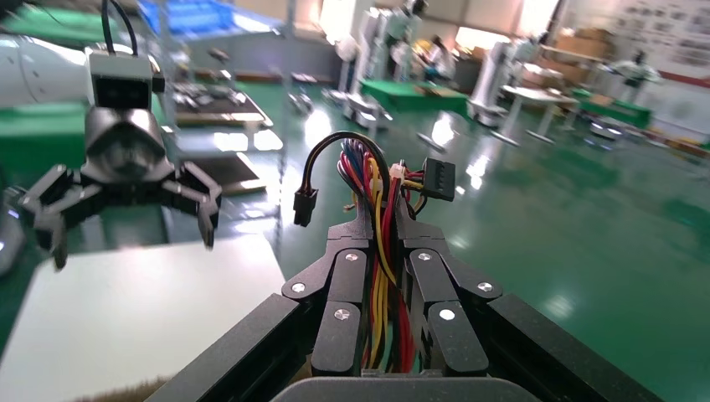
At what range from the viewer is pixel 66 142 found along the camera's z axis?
1300 millimetres

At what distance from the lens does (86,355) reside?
75.4 cm

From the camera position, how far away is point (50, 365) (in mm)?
725

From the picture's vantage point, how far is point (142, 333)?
826 millimetres

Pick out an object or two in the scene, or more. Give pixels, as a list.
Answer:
- strands [382,250]

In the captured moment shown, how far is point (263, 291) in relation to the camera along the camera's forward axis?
1.013 m

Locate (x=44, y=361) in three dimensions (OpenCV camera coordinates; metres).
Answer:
(-0.631, 0.315, 0.730)

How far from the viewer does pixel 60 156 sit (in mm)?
1294

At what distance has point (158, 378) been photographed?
0.742 m

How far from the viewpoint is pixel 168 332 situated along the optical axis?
84.0cm
